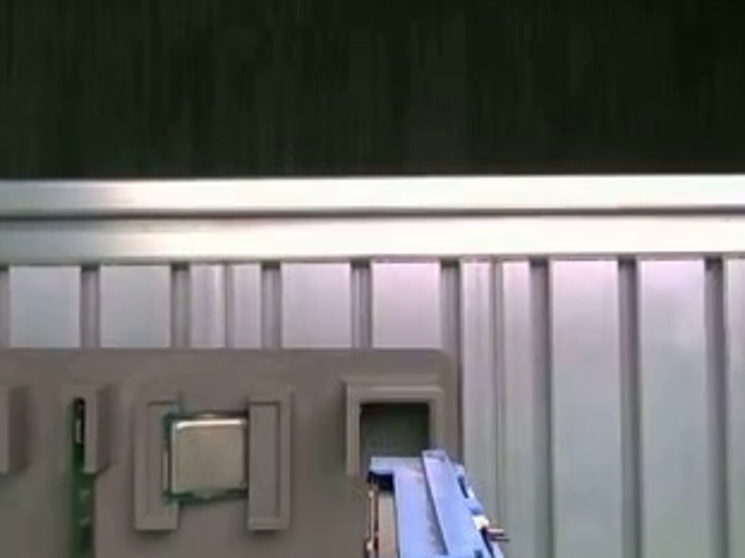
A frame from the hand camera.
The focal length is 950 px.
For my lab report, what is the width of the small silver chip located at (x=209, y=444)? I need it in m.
About 0.032 m
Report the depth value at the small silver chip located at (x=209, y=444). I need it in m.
About 0.397 m
